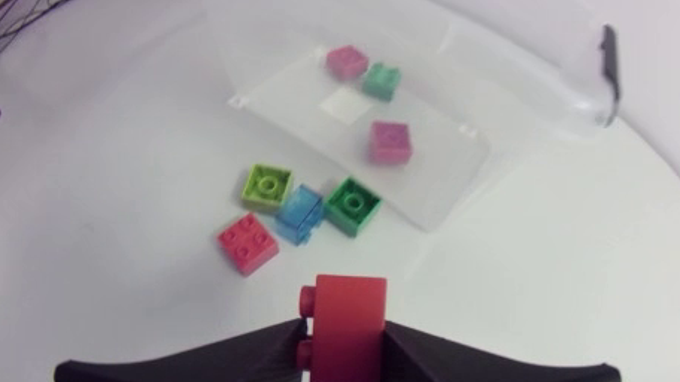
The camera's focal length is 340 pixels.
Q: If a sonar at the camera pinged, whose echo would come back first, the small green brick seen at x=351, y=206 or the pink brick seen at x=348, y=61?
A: the pink brick
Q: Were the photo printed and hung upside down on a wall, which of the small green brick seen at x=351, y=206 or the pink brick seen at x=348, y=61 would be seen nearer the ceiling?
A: the small green brick
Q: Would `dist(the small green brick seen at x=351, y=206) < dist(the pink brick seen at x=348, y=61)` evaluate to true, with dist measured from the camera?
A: no
